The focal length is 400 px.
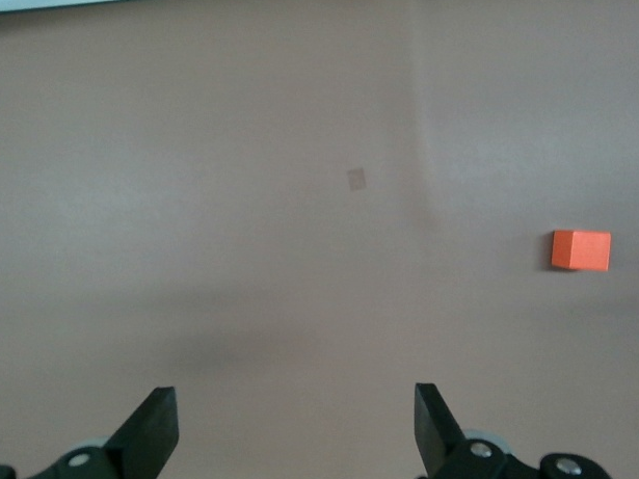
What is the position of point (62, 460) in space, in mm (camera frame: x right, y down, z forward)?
(-66, 57, 104)

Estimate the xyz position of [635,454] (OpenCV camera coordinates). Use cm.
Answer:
(44.8, 30.5, 56.2)

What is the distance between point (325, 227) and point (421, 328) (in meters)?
0.199

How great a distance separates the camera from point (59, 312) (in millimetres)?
603

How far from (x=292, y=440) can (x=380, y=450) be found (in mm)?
130

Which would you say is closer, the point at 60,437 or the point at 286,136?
the point at 286,136

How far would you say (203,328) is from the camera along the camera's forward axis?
591 mm

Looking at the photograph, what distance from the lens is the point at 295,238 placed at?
0.575 metres

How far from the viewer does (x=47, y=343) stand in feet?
1.992

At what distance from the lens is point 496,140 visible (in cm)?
55.1

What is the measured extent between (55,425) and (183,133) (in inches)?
19.10

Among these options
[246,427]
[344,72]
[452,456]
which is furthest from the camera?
[246,427]

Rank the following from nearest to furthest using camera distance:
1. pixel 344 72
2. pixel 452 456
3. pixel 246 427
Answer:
pixel 452 456
pixel 344 72
pixel 246 427

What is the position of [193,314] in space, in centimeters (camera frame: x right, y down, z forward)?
(-18.4, 11.0, 59.1)

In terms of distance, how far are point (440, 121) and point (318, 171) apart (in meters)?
0.182

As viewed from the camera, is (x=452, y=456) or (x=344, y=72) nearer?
(x=452, y=456)

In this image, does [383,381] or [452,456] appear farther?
[383,381]

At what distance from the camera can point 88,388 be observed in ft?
1.991

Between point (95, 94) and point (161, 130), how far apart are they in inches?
4.40

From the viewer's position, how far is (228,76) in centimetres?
56.8

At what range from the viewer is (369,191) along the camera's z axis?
1.855 ft

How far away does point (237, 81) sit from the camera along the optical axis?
0.568 m

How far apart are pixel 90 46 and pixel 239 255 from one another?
0.369m
